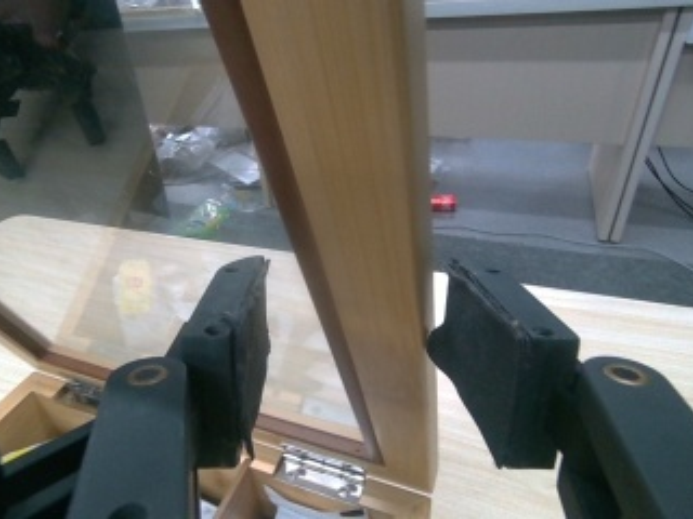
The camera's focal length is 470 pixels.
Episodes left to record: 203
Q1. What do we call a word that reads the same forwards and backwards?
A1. A word that reads the same in both directions is called a palindrome.

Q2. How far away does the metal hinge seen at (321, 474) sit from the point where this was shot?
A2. 0.20 m.

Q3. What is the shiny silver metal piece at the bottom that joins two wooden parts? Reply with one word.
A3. Hinge

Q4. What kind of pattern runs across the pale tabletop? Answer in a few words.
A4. Light wood grain

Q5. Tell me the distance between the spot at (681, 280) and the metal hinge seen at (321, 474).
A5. 1.53 m.

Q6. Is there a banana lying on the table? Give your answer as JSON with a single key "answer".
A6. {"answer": "no"}

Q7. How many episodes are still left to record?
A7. There are 203 episodes left to record.

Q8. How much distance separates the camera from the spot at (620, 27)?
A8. 1.22 m.

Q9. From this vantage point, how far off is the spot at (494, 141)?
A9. 2.23 m.

